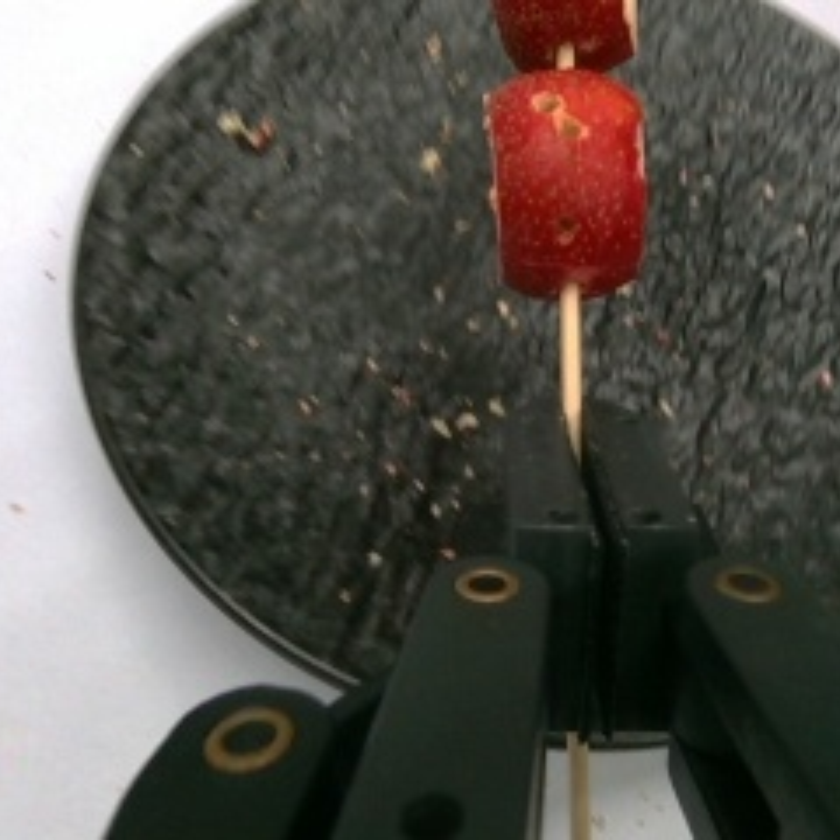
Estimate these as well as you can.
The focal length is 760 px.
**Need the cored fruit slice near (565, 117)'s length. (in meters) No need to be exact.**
Around 0.03 meters

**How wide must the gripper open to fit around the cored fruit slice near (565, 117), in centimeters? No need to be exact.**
Around 2 centimeters

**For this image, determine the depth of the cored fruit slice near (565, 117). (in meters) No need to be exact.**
Around 0.09 meters

